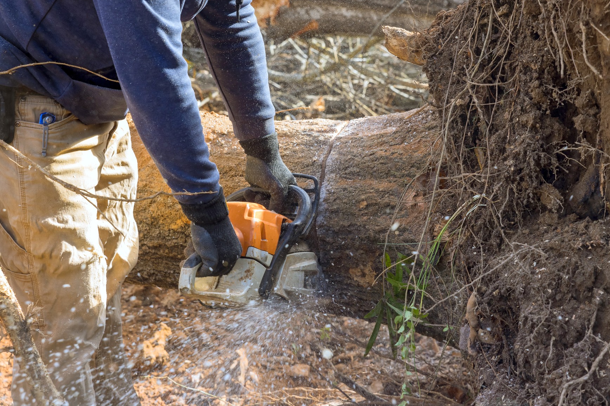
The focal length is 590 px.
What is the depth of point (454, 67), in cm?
131.3
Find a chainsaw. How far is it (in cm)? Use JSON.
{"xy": [263, 253], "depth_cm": 139.3}
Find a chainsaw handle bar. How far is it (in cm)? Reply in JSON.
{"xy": [289, 227], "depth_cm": 140.2}
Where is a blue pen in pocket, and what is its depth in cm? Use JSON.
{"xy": [46, 128], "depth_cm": 122.3}
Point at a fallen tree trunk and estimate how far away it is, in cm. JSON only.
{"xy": [345, 195], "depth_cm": 148.9}
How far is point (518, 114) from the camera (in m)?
1.179
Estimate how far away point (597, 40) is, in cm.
102.4
